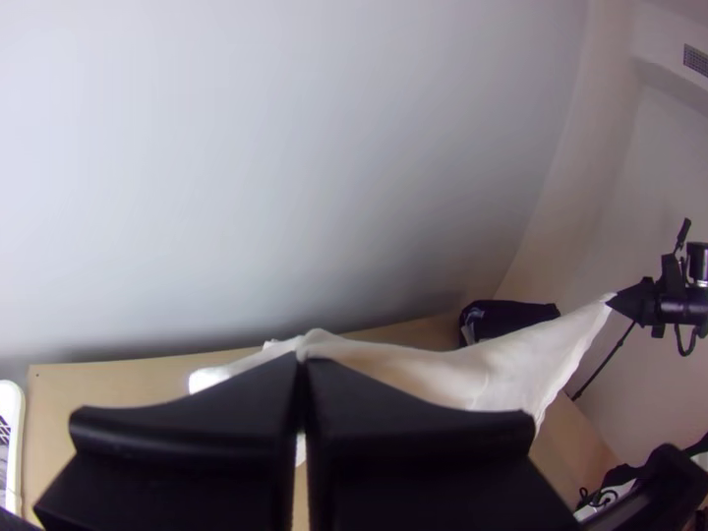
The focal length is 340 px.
distance camera point x=128, y=324
A: 60 cm
B: 16 cm
C: 31 cm
D: 113 cm
A

How far off is point x=104, y=383 from point x=538, y=76?
A: 351 cm
B: 129 cm
C: 213 cm
B

Point x=555, y=276 is further than point x=103, y=403 by how much?
A: 501 cm
B: 239 cm
C: 114 cm
D: 1050 cm
C

Depth of point x=279, y=156 from the viewer?
A: 31 cm
B: 107 cm
C: 17 cm
D: 58 cm
D

Need depth of point x=538, y=76 from the camera.
A: 78 cm
B: 44 cm
A

Please compare point x=506, y=308 and point x=104, y=383 and say which is nearer to the camera.
A: point x=506, y=308
B: point x=104, y=383
B

